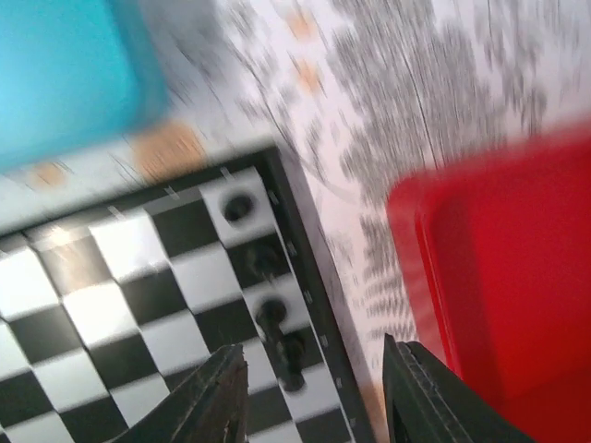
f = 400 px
### Range to the surface at (441,296), in centimetres? Roughly is fine.
20 centimeters

### Calculate the distance from the surface at (140,383) to the surface at (193,353). (Unit: centimetres) Roughly is fine.
4 centimeters

### Please tell me the depth of the surface at (564,185) as seen from the camera. (Unit: centimetres) Roughly is fine.
25 centimeters

### What's the camera depth reading for the surface at (193,353), in centimetres? Roughly is fine.
24 centimeters

### need distance the surface at (441,296) to the surface at (232,352)
(Unit: centimetres) Roughly is fine.
15 centimeters

